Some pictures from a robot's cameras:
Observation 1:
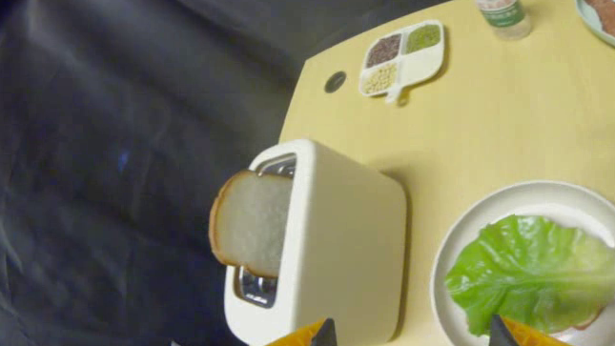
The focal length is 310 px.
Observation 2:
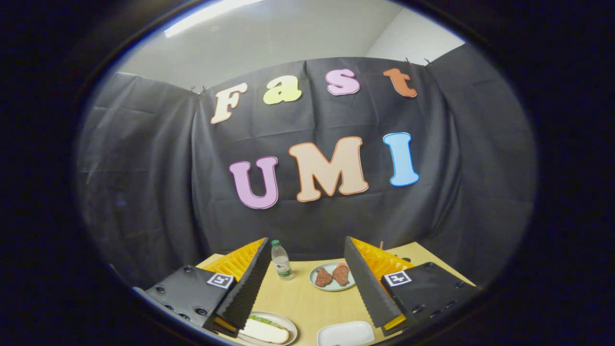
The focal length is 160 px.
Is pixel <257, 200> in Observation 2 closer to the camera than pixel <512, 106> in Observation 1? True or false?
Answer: false
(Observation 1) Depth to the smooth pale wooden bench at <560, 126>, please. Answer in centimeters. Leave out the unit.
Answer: 25.7
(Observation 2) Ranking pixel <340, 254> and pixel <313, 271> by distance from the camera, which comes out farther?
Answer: pixel <340, 254>
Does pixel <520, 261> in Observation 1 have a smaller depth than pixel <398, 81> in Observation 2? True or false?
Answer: true
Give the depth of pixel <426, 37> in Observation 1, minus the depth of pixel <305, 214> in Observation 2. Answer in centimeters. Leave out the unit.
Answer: -33.5
